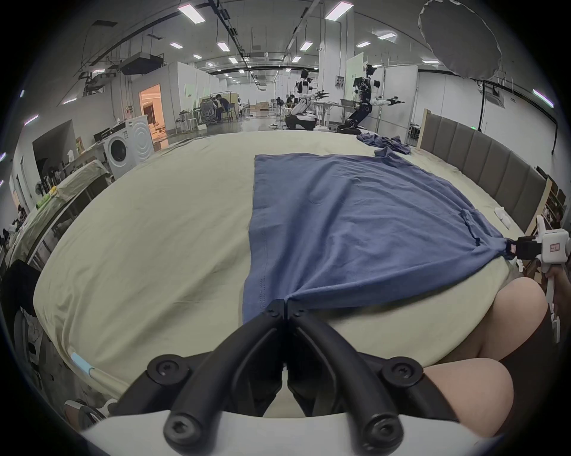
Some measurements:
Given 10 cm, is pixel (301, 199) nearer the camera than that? No
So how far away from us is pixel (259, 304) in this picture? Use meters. Estimated at 0.145 m.
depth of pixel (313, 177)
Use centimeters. It's roughly 34.9 cm from the lens.
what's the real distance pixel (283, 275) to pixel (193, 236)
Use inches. Best guess: 5.4 in.
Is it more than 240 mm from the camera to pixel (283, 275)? No
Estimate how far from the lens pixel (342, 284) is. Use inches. It's about 5.4 in away.
